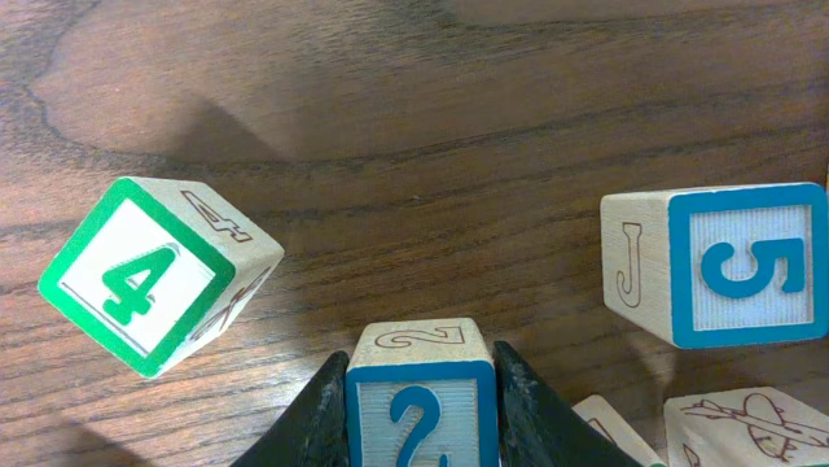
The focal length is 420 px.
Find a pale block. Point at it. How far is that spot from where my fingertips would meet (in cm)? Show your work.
Where the fingertips would meet: pixel (409, 386), depth ~ 9.5 cm
Pale block: pixel (421, 402), depth ~ 8.0 cm
Forward = object depth - fingertip depth = 8.0 - 9.5 = -1.5 cm
Right of the fingertips ~ 0.2 cm
Down from the fingertips ~ -0.2 cm
Straight-line distance = sqrt(forward**2 + right**2 + down**2) = sqrt((-1.5)**2 + 0.2**2 + (-0.2)**2) = 1.5 cm
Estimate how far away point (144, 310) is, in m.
0.081
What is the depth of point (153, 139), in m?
0.110
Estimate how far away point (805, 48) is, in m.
0.105
